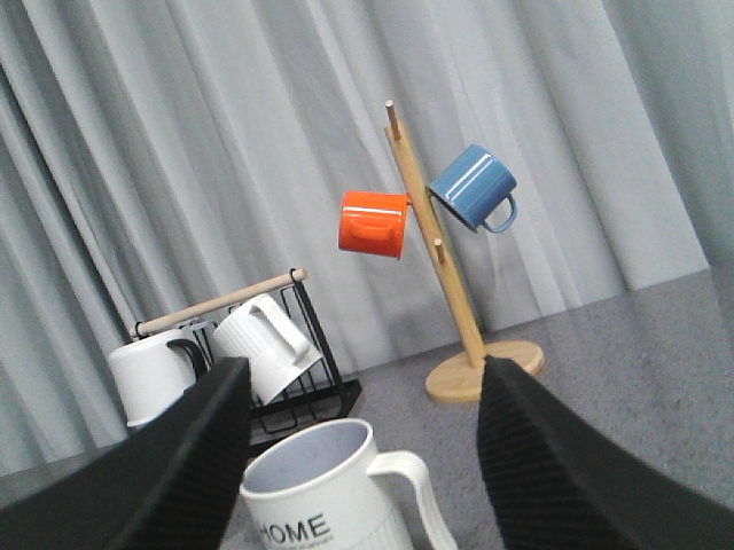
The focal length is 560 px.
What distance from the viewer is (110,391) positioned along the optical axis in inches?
37.20

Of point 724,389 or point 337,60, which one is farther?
point 337,60

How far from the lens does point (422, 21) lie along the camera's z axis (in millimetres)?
721

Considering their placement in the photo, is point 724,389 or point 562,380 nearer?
point 724,389

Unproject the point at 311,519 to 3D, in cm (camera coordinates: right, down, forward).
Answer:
(-2.7, 13.2, 29.2)

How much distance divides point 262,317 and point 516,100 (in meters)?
0.432

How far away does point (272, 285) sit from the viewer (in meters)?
0.675

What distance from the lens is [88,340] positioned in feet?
3.102

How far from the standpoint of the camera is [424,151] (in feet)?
2.484

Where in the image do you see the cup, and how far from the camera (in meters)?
(327,494), 0.292 meters

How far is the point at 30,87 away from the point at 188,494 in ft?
3.145

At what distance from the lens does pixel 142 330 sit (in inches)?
27.98

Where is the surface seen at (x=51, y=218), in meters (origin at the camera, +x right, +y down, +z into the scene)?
(-0.483, -0.067, 0.881)

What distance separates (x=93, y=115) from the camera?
846mm

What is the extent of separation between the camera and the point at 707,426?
0.390 metres

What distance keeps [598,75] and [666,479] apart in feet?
2.325

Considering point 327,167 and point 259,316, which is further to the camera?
point 327,167

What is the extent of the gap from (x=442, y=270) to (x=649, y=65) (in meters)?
0.365
